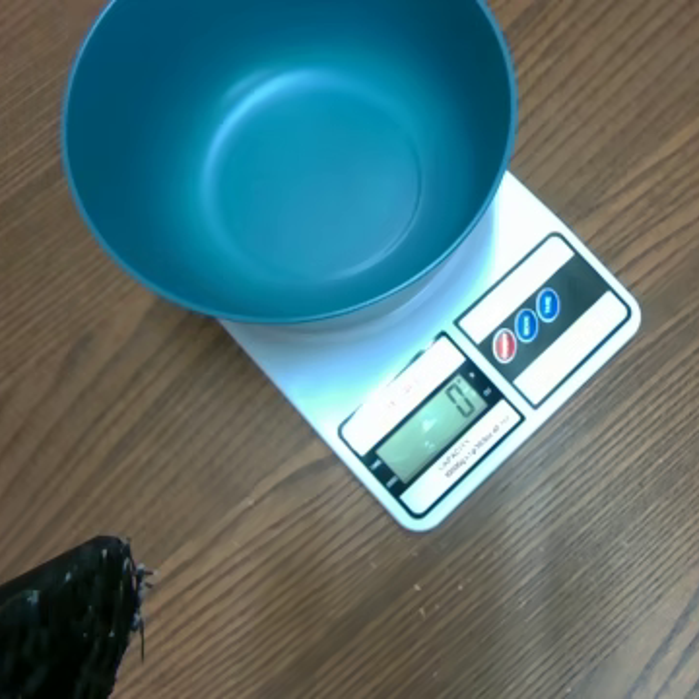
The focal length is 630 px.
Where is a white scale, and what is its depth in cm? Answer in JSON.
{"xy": [426, 385], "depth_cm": 29.0}
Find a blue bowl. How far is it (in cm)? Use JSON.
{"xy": [288, 127], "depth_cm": 29.6}
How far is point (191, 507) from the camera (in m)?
0.300
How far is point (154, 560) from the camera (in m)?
0.295
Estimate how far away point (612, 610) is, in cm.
28.8
